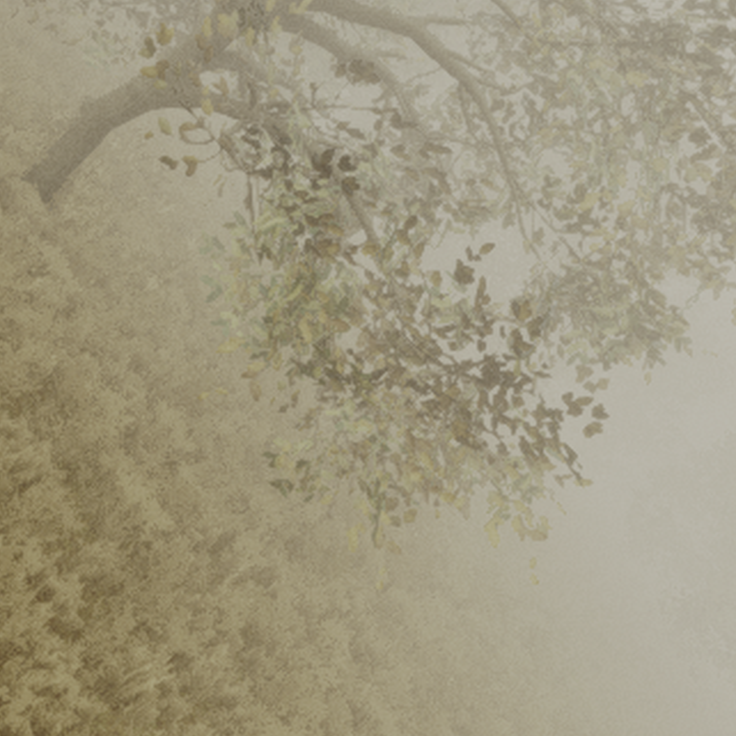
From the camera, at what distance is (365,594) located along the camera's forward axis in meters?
9.83

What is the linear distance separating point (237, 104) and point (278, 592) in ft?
18.0

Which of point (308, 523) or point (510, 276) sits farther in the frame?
point (510, 276)

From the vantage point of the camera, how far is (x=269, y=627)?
7.52 m

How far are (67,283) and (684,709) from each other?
79.9 feet

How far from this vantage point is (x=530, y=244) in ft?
29.6

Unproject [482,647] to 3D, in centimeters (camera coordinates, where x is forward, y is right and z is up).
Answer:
(1321, 194, -482)

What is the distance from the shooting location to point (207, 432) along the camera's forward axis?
8.46m

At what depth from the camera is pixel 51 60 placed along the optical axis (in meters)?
11.9

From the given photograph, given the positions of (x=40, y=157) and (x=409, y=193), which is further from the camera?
(x=409, y=193)

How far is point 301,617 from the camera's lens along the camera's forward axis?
8110 mm

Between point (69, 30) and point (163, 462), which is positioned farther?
point (69, 30)

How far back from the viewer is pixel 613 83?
6.83 metres

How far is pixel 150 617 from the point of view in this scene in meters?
5.99

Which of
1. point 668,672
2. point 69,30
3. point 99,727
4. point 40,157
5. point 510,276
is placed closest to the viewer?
point 99,727

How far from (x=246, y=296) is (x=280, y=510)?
319cm

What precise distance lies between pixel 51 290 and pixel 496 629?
996 centimetres

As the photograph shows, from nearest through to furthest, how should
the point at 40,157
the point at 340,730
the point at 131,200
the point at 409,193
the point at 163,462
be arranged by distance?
the point at 340,730
the point at 163,462
the point at 40,157
the point at 131,200
the point at 409,193

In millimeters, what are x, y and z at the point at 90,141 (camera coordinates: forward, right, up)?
(8863, -3499, 2867)

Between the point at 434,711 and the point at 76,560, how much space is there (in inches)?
221

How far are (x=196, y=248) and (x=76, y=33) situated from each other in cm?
613

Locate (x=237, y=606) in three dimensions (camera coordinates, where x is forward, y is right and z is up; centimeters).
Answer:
(687, -124, -218)
